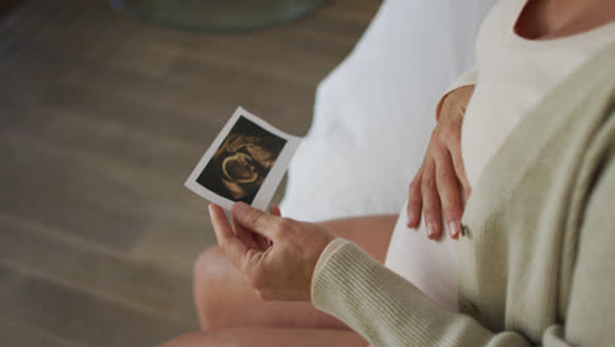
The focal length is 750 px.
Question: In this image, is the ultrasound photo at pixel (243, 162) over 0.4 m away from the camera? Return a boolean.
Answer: True

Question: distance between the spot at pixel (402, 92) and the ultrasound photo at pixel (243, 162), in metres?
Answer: Around 0.423 m.

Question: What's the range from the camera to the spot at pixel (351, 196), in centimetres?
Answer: Around 102.2 cm.

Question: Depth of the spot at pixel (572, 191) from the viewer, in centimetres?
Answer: Around 61.0 cm.

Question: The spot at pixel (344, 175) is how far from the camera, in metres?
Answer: Around 1.035 m.

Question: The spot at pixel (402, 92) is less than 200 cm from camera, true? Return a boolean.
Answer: True

